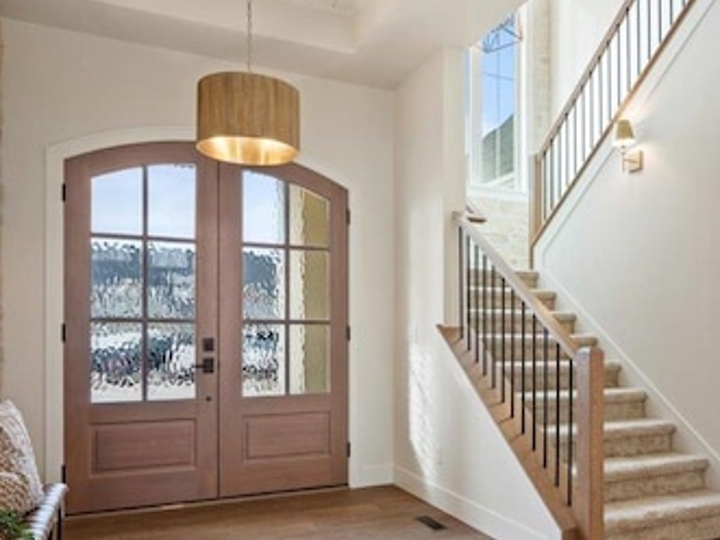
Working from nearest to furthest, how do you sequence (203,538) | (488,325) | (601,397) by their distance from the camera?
(601,397) → (203,538) → (488,325)

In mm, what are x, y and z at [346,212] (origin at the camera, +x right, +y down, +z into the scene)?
(-74, -432, 5241)

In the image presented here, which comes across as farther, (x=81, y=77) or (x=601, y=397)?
(x=81, y=77)

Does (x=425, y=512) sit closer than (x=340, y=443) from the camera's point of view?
Yes

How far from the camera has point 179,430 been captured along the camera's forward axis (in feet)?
15.3

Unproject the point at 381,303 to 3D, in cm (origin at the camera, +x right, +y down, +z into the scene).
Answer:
(19, 28, 525)

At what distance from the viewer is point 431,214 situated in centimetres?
476

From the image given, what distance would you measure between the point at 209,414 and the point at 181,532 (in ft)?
2.95

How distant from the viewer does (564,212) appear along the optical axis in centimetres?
531

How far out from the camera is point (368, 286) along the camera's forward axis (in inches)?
206

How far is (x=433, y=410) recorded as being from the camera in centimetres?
450

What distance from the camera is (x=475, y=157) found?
7.39 metres

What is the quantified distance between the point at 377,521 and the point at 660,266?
8.24ft

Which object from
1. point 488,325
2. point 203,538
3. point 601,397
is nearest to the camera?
point 601,397

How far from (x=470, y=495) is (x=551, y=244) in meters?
2.45

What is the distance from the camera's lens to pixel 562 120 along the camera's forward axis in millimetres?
5798

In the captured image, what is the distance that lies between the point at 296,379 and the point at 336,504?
38.4 inches

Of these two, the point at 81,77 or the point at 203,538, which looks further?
the point at 81,77

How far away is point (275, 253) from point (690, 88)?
10.1 feet

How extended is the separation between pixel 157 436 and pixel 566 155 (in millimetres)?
4072

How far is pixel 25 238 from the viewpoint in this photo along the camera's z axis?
178 inches

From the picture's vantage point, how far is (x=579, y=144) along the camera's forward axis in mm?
5660

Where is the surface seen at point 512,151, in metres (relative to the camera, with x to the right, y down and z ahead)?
(1.74, -1.32, 7.39)
